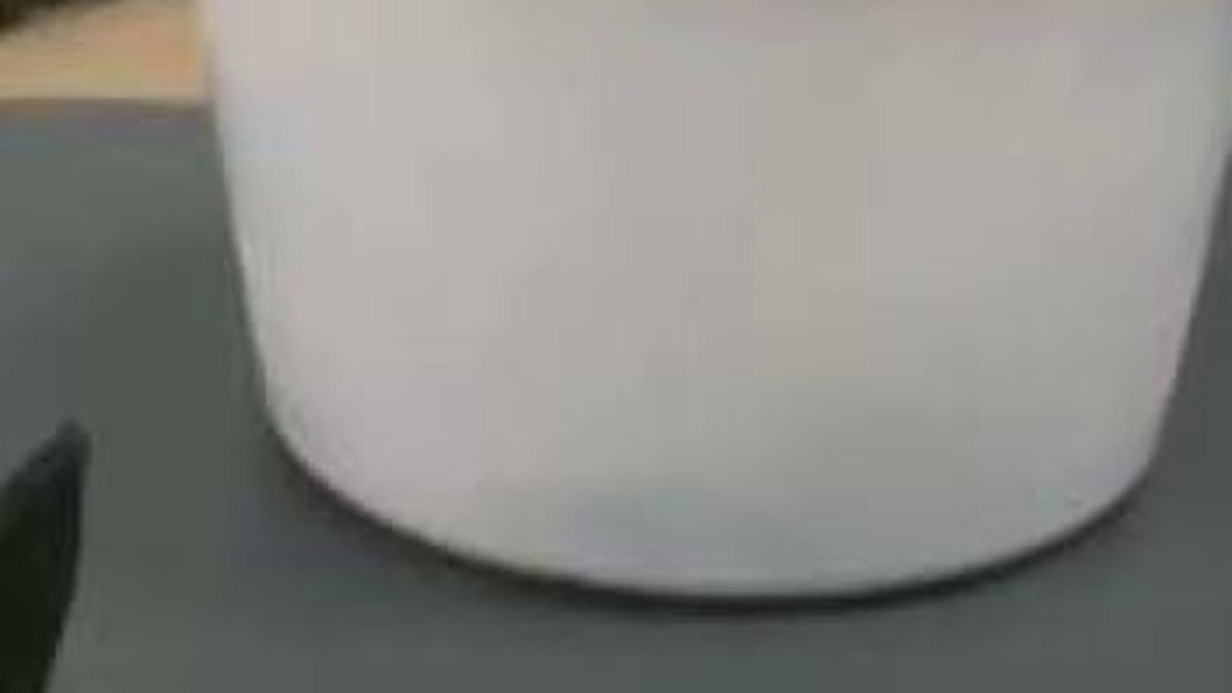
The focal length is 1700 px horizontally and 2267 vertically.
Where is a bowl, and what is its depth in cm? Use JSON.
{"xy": [747, 173], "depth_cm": 27.2}
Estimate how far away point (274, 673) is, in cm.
28.6
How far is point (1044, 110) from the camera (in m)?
0.282
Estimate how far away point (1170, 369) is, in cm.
33.6
